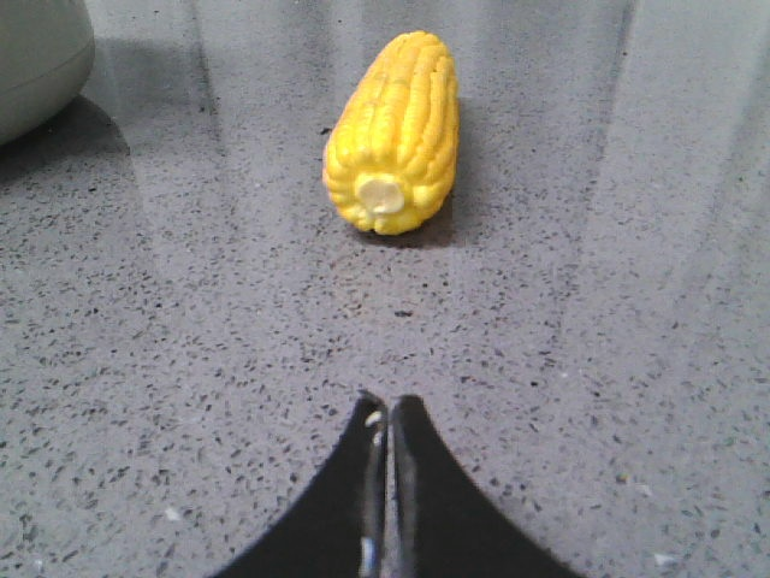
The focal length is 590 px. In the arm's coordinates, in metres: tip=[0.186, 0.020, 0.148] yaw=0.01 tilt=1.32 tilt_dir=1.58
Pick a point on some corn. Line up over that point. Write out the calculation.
Corn: pixel (396, 134)
Going straight down, the gripper lands at: (392, 544)
Gap right in the picture ≈ 0.004 m
Gap up in the picture ≈ 0.129 m
Picture right, in the arm's axes = (cos(yaw), sin(yaw)) = (cos(0.01), sin(0.01)) = (1.000, 0.010)
Picture up, in the arm's axes = (-sin(yaw), cos(yaw)) = (-0.010, 1.000)
Move = gap right · picture right + gap up · picture up = 0.004 · (1.000, 0.010) + 0.129 · (-0.010, 1.000) = (0.003, 0.129) m
New position = tip + move = (0.186, 0.020) + (0.003, 0.129) = (0.189, 0.149) m
Length of the move = √(0.003² + 0.129²) = 0.129 m
Lined up to begin with (within 0.02 m)? 0.129 ≥ 0.02, so no
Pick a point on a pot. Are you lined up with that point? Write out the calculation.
Pot: pixel (36, 62)
Going straight down, the gripper lands at: (392, 544)
Gap right in the picture ≈ -0.166 m
Gap up in the picture ≈ 0.216 m
Picture right, in the arm's axes = (cos(yaw), sin(yaw)) = (cos(0.01), sin(0.01)) = (1.000, 0.010)
Picture up, in the arm's axes = (-sin(yaw), cos(yaw)) = (-0.010, 1.000)
Move = gap right · picture right + gap up · picture up = -0.166 · (1.000, 0.010) + 0.216 · (-0.010, 1.000) = (-0.168, 0.214) m
New position = tip + move = (0.186, 0.020) + (-0.168, 0.214) = (0.018, 0.234) m
Length of the move = √((-0.168)² + 0.214²) = 0.272 m
Lined up (within 0.02 m)? 0.272 ≥ 0.02, so no
